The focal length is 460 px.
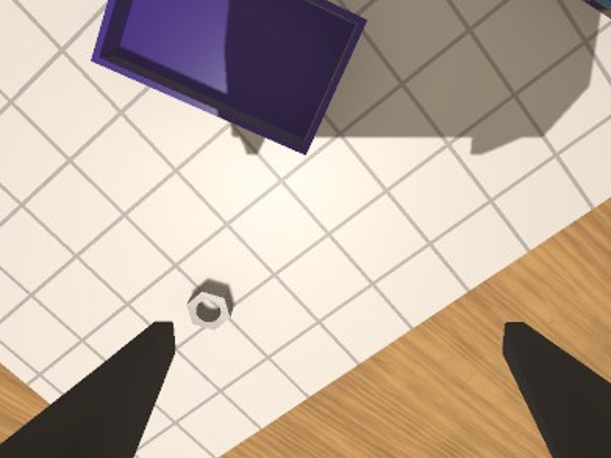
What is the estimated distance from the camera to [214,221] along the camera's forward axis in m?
0.226

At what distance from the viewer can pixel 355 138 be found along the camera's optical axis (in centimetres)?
20.7

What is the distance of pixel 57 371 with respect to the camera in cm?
26.5

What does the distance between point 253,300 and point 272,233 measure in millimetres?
39

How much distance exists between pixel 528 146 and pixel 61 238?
0.227 m

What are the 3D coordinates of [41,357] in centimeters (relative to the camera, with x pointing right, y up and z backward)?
(-14.2, -6.8, -26.2)

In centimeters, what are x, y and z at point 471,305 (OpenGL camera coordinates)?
(8.5, -3.9, -24.1)

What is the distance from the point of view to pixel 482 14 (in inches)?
7.27

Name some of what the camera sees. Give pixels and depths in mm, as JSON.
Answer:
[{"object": "nut", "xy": [208, 314], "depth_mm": 242}, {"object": "tray", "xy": [224, 35], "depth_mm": 190}]

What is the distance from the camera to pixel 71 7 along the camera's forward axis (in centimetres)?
19.1

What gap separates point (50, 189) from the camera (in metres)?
0.223

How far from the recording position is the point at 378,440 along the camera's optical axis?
27.7cm

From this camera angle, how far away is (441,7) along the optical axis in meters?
0.184
